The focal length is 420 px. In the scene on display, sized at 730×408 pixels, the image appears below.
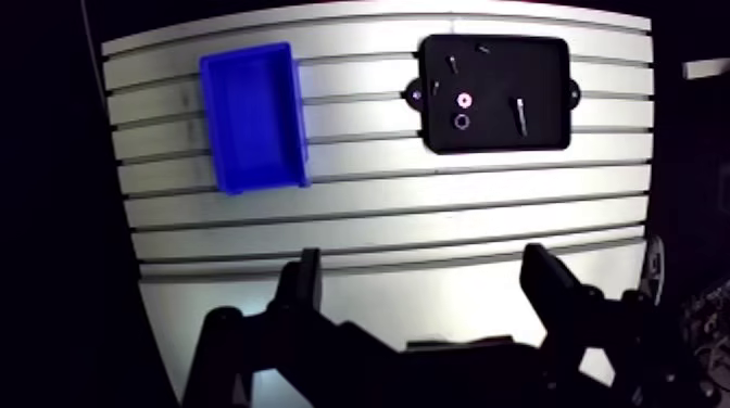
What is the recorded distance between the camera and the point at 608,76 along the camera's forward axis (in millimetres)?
487

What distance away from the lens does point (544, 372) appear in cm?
8.1

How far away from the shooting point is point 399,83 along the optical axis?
49.5 cm

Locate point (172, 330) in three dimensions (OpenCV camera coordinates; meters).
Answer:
(-0.272, 0.188, 0.580)

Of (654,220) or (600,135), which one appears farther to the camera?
(654,220)

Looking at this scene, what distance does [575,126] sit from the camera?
511mm

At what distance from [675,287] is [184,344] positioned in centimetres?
220.3

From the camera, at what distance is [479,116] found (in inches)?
19.71

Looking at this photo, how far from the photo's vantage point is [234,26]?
1.548 ft

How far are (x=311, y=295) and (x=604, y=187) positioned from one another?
562mm

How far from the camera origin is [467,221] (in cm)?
54.7

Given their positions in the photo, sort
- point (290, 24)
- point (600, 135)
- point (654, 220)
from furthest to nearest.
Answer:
point (654, 220), point (600, 135), point (290, 24)

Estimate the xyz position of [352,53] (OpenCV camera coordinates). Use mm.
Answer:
(4, -189, 485)

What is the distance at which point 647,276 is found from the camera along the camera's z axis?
0.561 metres

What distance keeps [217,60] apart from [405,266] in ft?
1.164

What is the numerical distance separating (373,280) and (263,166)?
0.209 m

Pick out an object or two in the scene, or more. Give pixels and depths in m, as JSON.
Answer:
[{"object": "washer", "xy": [464, 101], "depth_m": 0.494}]

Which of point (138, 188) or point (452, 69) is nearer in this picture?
point (452, 69)
